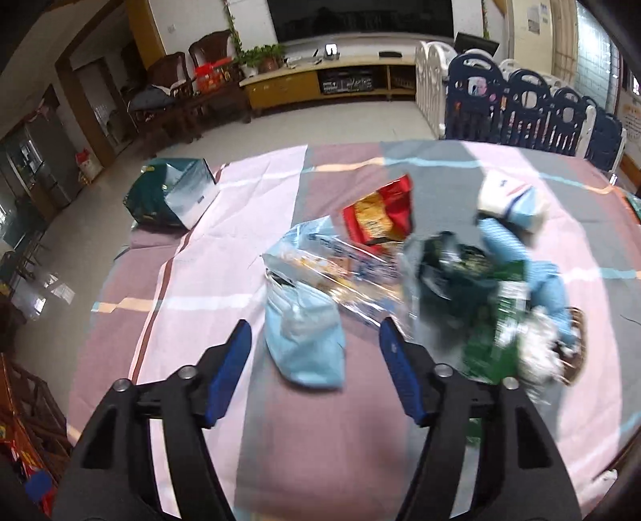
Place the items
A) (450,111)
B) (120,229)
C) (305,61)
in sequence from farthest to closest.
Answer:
1. (305,61)
2. (120,229)
3. (450,111)

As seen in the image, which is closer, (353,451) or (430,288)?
(353,451)

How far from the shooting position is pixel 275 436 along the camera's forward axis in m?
0.148

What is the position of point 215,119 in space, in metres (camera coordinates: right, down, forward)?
(-1.104, -1.520, 2.191)

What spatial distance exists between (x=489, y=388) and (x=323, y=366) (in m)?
0.111

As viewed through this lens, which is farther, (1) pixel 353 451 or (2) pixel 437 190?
(2) pixel 437 190

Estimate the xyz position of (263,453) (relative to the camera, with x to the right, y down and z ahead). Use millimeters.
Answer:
(-41, 145, 140)

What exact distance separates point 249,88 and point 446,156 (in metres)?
2.030

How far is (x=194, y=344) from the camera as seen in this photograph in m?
0.205

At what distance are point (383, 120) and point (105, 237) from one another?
7.421 feet

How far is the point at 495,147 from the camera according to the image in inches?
12.85

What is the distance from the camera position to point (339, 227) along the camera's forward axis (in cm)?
26.3

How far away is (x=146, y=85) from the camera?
1.670 m

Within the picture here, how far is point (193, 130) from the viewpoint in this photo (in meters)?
1.977

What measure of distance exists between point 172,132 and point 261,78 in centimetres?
132.4

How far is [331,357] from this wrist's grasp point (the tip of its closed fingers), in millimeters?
39

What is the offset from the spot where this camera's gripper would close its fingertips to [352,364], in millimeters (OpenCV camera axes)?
(26, 43, 46)

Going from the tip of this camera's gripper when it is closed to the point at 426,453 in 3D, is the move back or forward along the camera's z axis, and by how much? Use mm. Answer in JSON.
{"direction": "back", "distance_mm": 87}

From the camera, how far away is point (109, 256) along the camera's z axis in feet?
3.971

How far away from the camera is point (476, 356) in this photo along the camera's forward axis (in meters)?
0.144

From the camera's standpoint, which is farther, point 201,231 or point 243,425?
point 201,231

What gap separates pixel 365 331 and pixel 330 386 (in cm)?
5.2

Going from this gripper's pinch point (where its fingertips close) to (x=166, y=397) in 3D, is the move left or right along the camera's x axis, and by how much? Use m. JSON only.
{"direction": "left", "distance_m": 0.049}

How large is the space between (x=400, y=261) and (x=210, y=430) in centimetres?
22.8

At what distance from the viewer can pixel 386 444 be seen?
133 mm

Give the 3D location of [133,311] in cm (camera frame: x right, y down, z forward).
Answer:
(-23.0, 6.4, 24.0)

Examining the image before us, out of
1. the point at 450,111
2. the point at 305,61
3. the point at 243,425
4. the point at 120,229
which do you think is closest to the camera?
the point at 243,425
